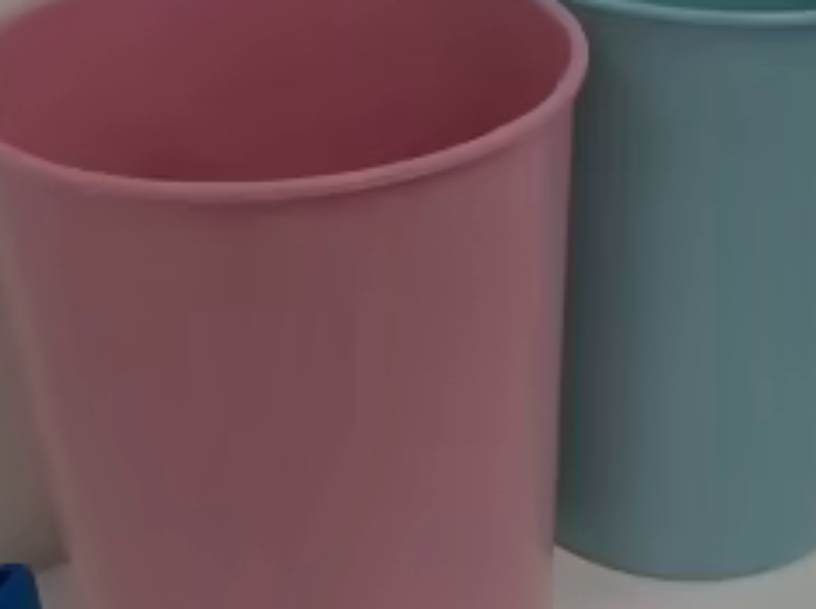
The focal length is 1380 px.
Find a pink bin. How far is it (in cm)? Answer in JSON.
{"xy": [285, 313], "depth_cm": 31.8}
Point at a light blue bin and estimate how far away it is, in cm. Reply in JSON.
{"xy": [754, 110], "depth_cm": 40.9}
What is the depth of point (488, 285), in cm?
34.8
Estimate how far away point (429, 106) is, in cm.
44.3
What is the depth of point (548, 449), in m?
0.42
